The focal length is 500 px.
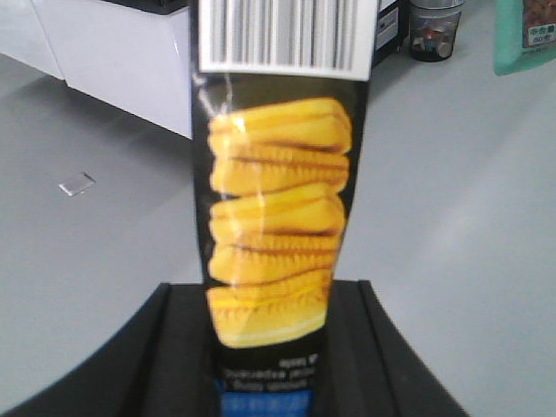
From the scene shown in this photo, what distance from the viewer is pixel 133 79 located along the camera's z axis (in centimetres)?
156.8

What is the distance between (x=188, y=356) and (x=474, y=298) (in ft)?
4.575

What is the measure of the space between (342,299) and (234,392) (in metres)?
0.030

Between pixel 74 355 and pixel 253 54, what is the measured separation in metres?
1.494

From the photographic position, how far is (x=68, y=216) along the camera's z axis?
184.4cm

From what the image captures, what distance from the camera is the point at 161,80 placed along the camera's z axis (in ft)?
4.791

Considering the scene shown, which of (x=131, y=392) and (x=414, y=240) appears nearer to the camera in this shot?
(x=131, y=392)

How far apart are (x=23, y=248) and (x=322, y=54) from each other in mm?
1899

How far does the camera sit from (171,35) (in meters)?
1.288

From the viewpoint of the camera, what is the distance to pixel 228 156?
0.265ft

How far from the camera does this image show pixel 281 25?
7.6 cm

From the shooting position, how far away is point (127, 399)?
0.080 metres

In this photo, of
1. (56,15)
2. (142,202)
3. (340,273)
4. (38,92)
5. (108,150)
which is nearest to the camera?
(340,273)

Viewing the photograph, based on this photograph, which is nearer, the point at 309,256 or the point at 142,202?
the point at 309,256

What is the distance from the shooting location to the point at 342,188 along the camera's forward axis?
0.086 meters

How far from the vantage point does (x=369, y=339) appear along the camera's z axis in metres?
0.099

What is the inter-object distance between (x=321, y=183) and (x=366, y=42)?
0.079ft

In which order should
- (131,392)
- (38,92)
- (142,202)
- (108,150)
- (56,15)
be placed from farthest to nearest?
(38,92) > (108,150) > (142,202) > (56,15) > (131,392)

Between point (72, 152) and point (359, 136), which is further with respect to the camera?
point (72, 152)

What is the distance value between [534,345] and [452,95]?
1.207 meters

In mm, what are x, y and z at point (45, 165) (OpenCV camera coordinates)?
(-1002, -185, 2113)

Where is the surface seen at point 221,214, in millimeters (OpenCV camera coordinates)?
(-10, 1, 84)

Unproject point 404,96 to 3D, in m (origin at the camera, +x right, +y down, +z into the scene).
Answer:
(0.551, -0.491, 2.169)
